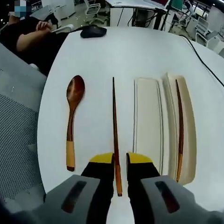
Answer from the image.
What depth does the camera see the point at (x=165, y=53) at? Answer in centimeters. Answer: 23.7 centimetres
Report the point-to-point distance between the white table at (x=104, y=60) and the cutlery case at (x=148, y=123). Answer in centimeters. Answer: 18.0 centimetres
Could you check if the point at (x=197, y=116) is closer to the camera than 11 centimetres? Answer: Nope
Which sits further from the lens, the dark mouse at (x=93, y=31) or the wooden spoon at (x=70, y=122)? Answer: The dark mouse
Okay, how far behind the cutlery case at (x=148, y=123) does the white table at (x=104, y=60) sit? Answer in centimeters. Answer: 5.7 centimetres
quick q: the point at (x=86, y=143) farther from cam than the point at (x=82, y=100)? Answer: Nope
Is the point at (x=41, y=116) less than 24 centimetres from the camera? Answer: Yep
